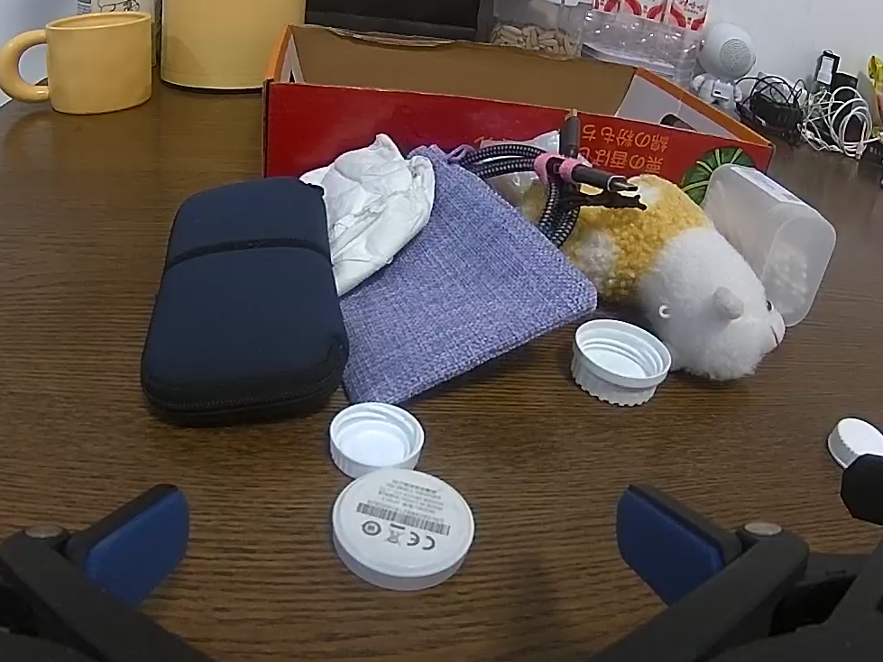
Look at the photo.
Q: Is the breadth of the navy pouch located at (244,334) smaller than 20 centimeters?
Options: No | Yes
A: Yes
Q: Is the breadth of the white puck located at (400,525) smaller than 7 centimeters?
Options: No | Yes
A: Yes
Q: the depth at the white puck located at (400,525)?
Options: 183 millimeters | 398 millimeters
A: 183 millimeters
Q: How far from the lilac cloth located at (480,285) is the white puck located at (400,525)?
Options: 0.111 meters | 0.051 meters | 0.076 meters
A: 0.111 meters
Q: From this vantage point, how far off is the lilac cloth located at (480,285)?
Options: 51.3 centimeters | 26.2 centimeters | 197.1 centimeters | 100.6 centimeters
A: 26.2 centimeters
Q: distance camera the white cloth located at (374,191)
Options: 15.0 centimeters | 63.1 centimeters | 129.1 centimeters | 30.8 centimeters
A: 30.8 centimeters
